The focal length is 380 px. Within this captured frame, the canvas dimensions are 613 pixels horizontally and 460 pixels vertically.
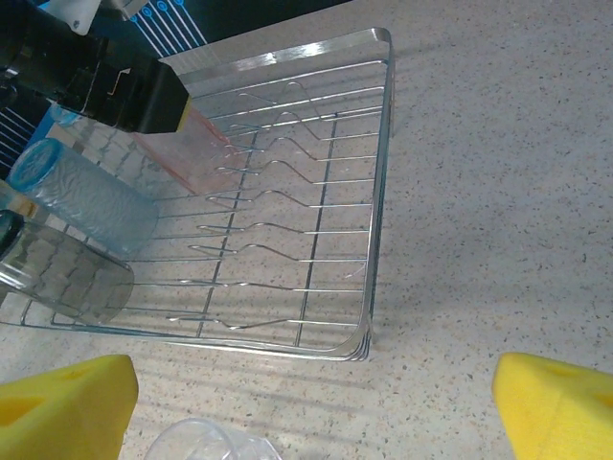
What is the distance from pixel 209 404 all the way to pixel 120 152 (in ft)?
1.36

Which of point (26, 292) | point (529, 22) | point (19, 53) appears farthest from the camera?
point (529, 22)

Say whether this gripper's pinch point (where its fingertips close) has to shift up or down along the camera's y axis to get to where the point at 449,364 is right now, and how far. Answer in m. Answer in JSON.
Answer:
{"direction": "down", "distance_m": 0.070}

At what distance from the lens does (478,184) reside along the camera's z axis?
0.36m

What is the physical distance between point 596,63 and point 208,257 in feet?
1.52

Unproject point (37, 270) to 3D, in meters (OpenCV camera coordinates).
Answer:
(-0.257, 0.035, 0.354)

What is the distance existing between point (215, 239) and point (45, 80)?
237mm

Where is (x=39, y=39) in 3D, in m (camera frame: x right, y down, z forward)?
(-0.183, -0.133, 0.254)

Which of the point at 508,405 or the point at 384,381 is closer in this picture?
the point at 508,405

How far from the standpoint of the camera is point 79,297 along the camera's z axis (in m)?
0.39

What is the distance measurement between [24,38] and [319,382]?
1.112ft

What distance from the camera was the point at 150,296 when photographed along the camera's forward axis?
1.494 feet

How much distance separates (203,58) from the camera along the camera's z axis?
2.230 feet

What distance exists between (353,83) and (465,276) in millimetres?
300

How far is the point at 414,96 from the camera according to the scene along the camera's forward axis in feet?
1.46

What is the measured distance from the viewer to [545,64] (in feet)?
1.30

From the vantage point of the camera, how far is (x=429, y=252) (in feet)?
1.15

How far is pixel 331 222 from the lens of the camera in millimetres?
405

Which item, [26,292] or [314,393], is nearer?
[314,393]

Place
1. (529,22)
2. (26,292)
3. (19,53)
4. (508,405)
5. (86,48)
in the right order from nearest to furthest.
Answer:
(508,405)
(19,53)
(86,48)
(26,292)
(529,22)

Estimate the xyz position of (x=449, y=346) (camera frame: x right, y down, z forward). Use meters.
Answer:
(0.116, 0.092, 0.305)

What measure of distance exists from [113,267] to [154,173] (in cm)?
19.4

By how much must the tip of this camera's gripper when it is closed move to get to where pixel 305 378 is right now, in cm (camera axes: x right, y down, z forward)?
(-0.4, 9.5, 24.5)

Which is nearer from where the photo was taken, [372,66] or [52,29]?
[52,29]

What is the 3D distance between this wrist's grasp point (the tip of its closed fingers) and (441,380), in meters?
0.24

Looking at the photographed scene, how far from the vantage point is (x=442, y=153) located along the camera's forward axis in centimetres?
39.4

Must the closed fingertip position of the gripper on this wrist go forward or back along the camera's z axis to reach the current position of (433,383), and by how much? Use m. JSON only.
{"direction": "forward", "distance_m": 0.204}
